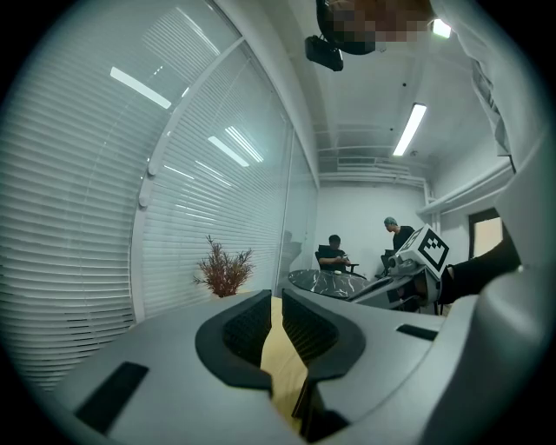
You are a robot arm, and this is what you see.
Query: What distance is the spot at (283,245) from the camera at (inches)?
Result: 52.7
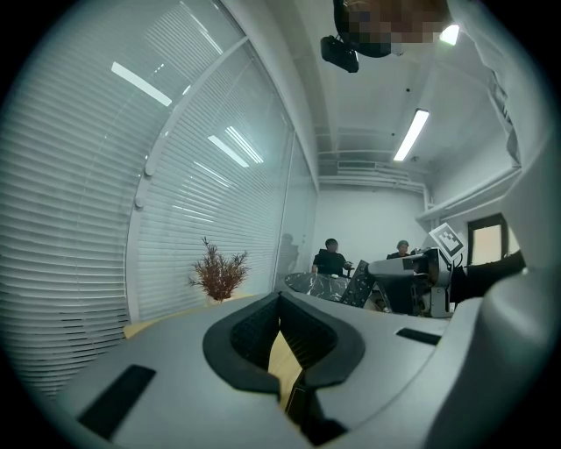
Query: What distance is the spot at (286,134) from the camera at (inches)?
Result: 50.1
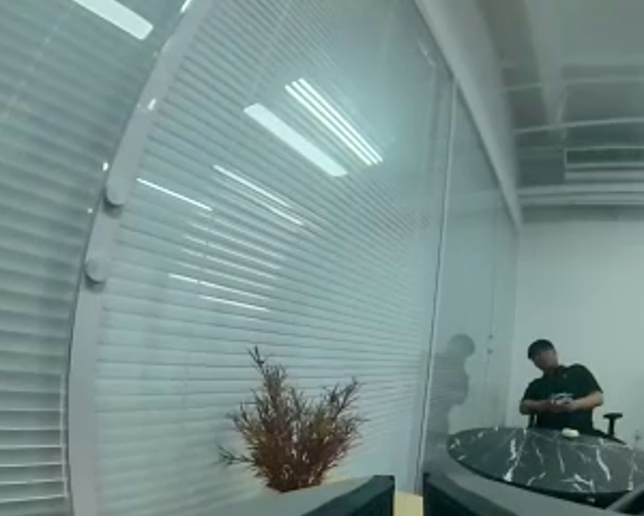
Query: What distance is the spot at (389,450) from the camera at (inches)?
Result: 36.0
